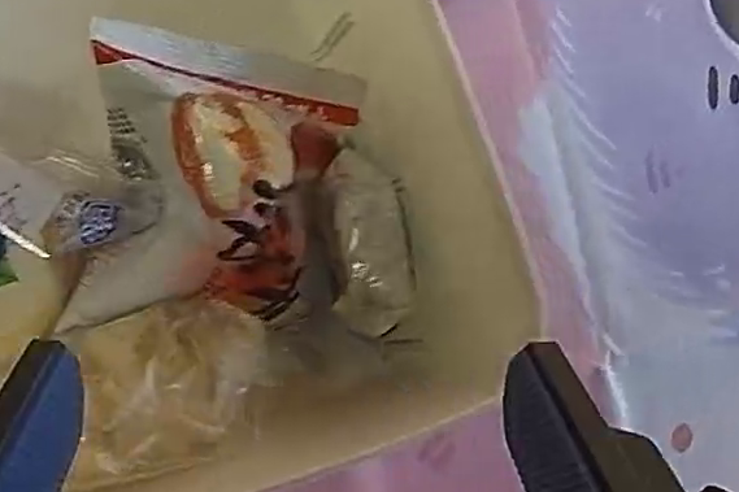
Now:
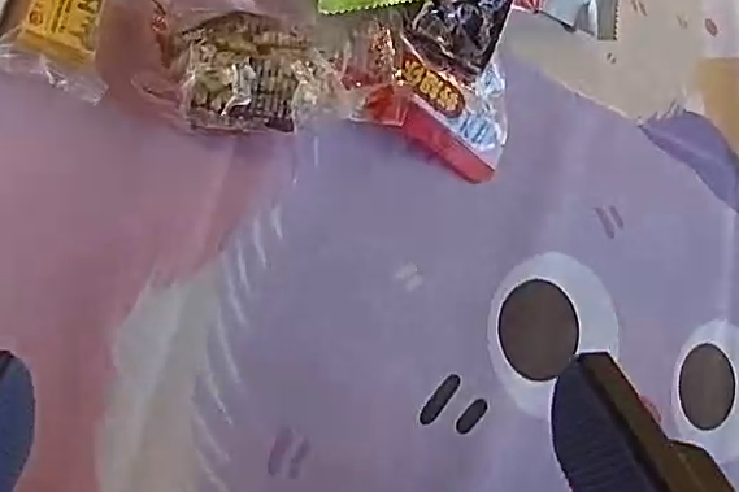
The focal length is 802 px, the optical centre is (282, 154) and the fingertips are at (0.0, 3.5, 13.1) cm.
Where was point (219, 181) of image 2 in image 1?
[515, 8]
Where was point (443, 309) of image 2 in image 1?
[682, 24]
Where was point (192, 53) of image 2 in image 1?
out of view
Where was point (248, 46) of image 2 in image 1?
out of view
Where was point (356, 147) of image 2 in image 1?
out of view
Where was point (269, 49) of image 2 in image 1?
out of view
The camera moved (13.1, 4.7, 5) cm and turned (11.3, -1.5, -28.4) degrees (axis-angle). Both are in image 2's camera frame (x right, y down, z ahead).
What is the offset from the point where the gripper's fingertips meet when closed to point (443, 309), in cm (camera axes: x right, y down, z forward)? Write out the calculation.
Match in image 1: (682, 24)
Lens distortion: too large to triangulate
Depth by eye ≈ 28.8 cm
Right of the camera ≈ 5.9 cm
Down from the camera ≈ 5.7 cm
From the fingertips = (right, down, depth) - fingertips = (5.9, 5.7, 28.8) - (0.0, 3.5, 13.1) = (5.9, 2.2, 15.7) cm
If I closed now, would that point be between the fingertips? no
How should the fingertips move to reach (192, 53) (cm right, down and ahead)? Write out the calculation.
Match in image 1: out of view, so can't triangulate
Depth by eye ≈ 25.8 cm
Right of the camera = (x - centre x) * depth / focal length = (192 - 282) * 25.8 / 802 = -2.9 cm
Down from the camera = (y - centre y) * depth / focal length = (53 - 154) * 25.8 / 802 = -3.2 cm
From the fingertips = (right, down, depth) - fingertips = (-2.9, -3.2, 25.8) - (0.0, 3.5, 13.1) = (-2.9, -6.7, 12.7) cm
If I closed now, would that point be between the fingertips? no
